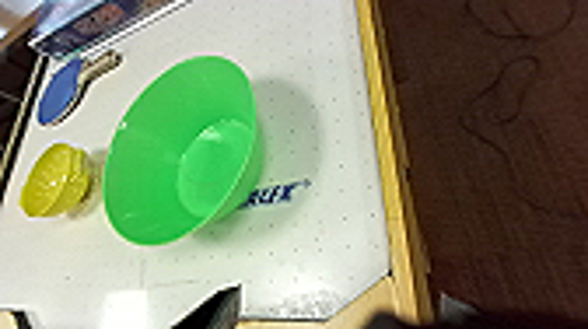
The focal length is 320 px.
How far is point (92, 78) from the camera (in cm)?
58.9
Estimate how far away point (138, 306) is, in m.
0.342
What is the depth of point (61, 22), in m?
0.595
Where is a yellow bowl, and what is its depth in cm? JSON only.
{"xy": [54, 180], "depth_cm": 47.1}
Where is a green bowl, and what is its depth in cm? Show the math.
Position in the image: (180, 148)
Opposite edges: (148, 90), (212, 218)
Size in the image = sqrt((212 - 148)**2 + (218 - 90)**2) = 143 px
Real size ~ 16.7 cm
Distance = focal length * real size / size in the image = 320 * 16.7 / 143 = 37.4 cm
